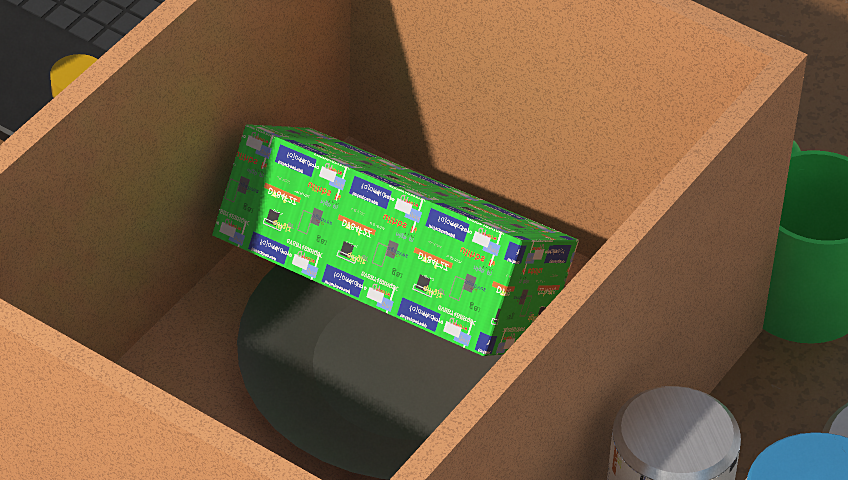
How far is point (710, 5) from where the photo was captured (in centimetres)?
199.4

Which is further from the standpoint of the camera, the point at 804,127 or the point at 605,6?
the point at 804,127

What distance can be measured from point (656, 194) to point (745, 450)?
231mm

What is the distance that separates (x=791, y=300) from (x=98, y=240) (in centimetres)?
40.0

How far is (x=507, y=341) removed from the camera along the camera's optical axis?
5.523 ft

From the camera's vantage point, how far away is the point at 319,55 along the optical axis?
181.4cm

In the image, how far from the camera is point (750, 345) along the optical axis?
5.881 ft

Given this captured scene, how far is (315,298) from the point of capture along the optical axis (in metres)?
1.790

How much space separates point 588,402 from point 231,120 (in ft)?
0.976

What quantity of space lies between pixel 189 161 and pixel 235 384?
0.131 meters

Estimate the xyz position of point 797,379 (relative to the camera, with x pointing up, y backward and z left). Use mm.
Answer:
(-80, -1775, -215)

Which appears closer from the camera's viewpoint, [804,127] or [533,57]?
[533,57]

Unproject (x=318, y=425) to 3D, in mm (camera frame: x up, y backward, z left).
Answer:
(-103, -1722, 59)

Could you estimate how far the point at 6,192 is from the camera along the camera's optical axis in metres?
1.575

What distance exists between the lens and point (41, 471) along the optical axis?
5.106ft

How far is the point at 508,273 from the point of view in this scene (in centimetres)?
165.9

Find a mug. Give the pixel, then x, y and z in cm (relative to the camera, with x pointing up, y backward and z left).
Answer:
(811, 264), at (-1.4, -174.7, -21.9)

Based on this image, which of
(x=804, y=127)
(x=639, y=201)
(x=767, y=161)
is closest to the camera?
(x=767, y=161)
